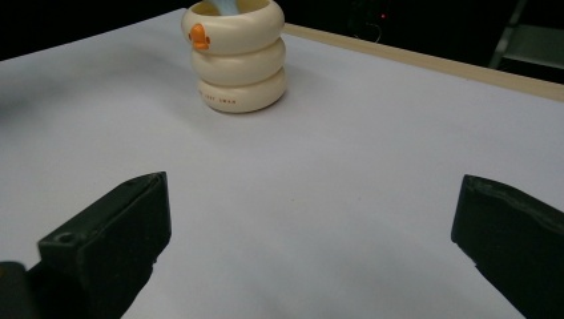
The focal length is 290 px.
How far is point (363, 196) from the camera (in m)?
0.223
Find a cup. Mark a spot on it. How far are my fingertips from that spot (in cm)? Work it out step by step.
Where the fingertips would meet: at (304, 176), depth ≈ 11.2 cm
Cup: at (237, 56), depth ≈ 27.5 cm
Forward = object depth - fingertip depth = 27.5 - 11.2 = 16.3 cm
Right of the fingertips ≈ -5.1 cm
Down from the fingertips ≈ -10.5 cm
Distance = √(forward² + right² + down²) = √(16.3² + (-5.1)² + (-10.5)²) = 20.0 cm
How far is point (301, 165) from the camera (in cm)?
25.2
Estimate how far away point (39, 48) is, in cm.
57.8
